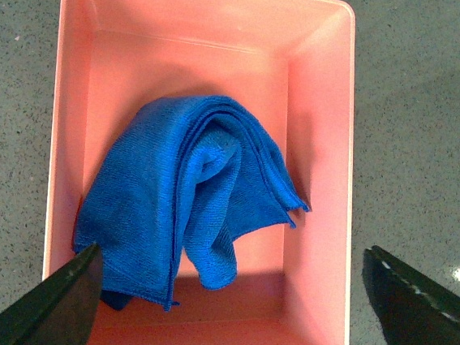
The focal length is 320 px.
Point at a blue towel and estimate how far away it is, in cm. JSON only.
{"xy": [184, 194], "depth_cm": 26.9}
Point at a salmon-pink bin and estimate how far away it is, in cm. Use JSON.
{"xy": [322, 186], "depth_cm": 31.3}
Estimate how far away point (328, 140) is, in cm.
30.6
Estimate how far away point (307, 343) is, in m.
0.315
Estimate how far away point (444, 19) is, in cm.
45.8
